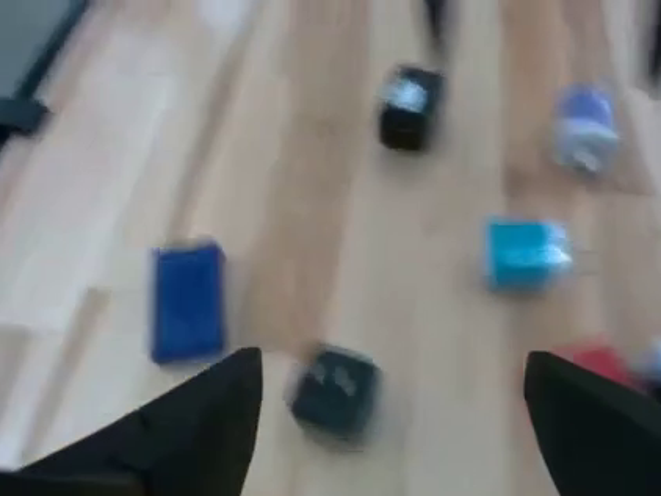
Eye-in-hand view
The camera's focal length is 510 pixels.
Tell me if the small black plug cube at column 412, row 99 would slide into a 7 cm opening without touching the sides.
Yep

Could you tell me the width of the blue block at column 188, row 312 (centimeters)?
Around 3.5 cm across.

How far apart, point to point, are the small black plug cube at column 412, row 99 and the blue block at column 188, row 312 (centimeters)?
Somewhere around 16.7 cm.

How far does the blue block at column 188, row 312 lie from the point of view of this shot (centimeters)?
Roughly 24.6 cm from the viewpoint.

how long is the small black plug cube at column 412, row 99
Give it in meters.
Somewhere around 0.046 m.

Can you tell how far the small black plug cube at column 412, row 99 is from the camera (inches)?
Depth: 11.2 in.

